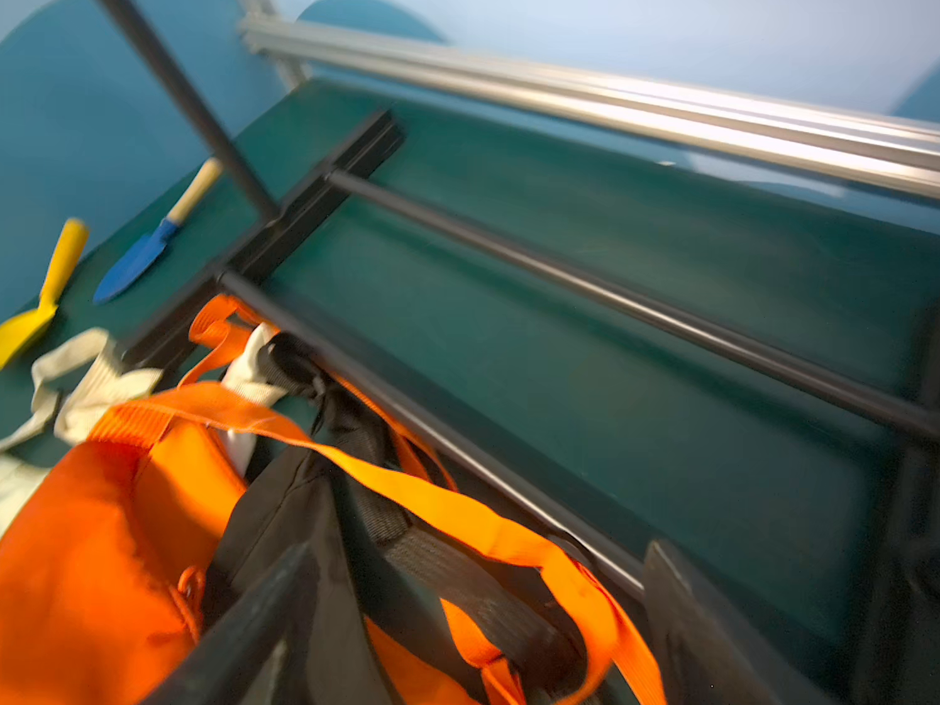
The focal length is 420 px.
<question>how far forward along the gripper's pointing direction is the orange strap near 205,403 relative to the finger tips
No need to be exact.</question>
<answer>18 cm</answer>
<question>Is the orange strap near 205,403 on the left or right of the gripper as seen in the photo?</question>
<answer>left</answer>
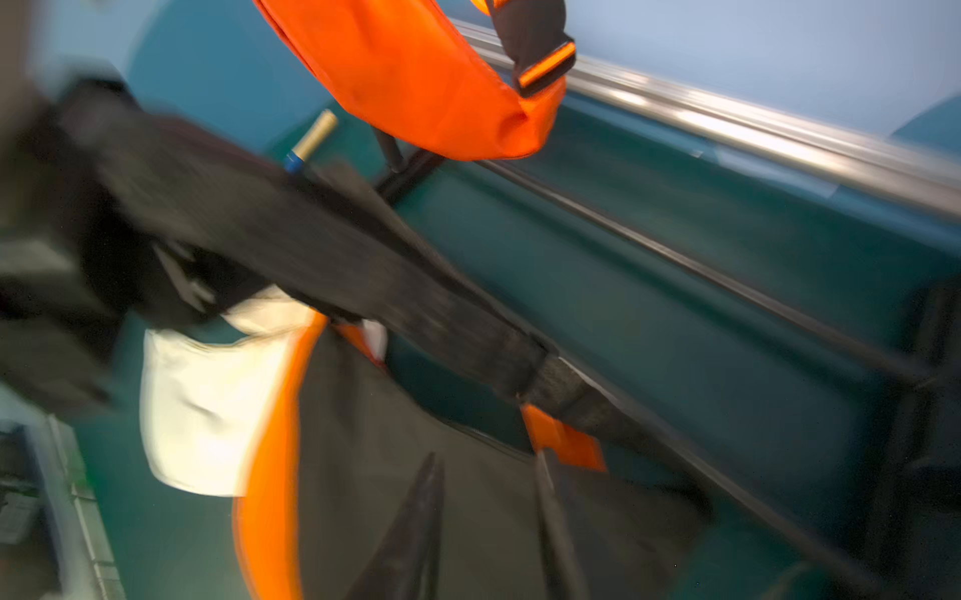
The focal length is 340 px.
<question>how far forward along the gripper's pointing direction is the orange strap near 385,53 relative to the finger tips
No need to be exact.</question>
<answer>24 cm</answer>
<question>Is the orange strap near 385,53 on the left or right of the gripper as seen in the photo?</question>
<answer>left</answer>
